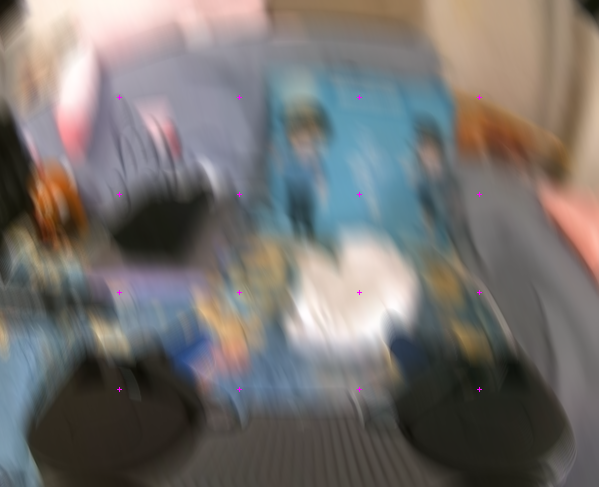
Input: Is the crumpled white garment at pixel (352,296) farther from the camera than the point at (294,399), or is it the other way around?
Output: crumpled white garment at pixel (352,296)
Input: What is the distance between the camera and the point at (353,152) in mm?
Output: 492
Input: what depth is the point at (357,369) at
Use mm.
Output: 345
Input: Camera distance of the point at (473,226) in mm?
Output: 437
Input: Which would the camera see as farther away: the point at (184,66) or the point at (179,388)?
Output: point at (184,66)
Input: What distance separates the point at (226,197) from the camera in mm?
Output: 483
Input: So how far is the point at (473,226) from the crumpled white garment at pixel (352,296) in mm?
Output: 276
